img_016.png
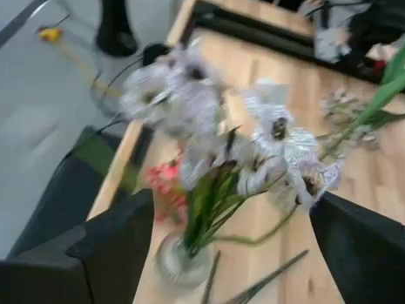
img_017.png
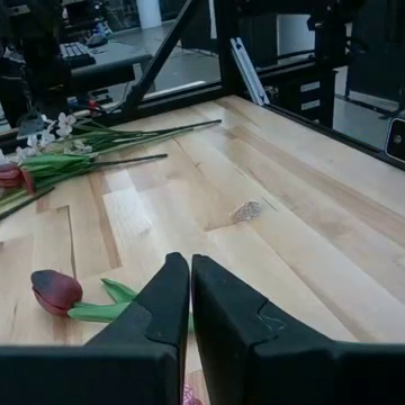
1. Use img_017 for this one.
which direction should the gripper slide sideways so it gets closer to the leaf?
left
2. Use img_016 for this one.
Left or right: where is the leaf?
right
